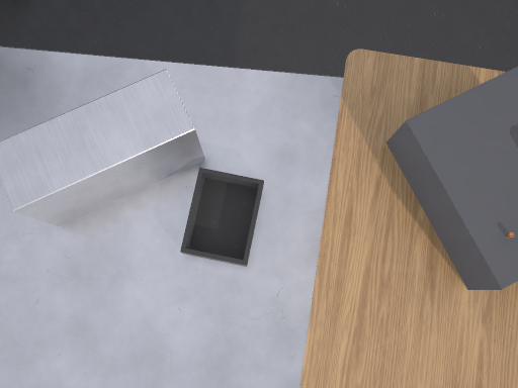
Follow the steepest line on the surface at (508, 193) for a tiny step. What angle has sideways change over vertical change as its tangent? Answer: approximately 90 degrees
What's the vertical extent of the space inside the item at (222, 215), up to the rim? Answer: approximately 2 cm
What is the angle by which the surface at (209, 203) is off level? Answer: approximately 0 degrees
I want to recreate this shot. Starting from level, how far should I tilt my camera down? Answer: approximately 80 degrees
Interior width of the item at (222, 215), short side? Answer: approximately 5 cm
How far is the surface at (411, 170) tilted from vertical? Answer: approximately 0 degrees
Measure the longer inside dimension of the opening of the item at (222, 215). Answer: approximately 7 cm
